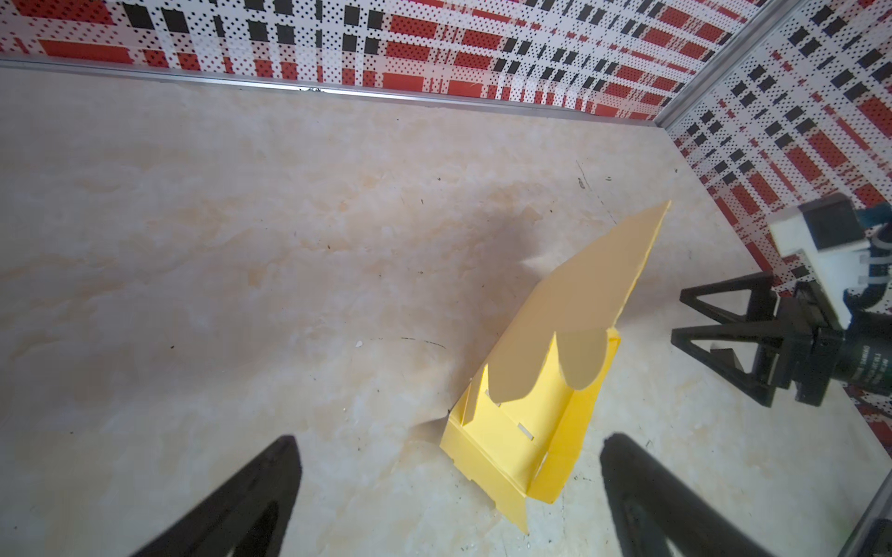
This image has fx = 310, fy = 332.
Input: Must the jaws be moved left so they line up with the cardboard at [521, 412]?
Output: No.
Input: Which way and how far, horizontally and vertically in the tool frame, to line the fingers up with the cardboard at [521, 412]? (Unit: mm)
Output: 75 millimeters right, then 178 millimeters down.
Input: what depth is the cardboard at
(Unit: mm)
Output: ~326 millimeters.
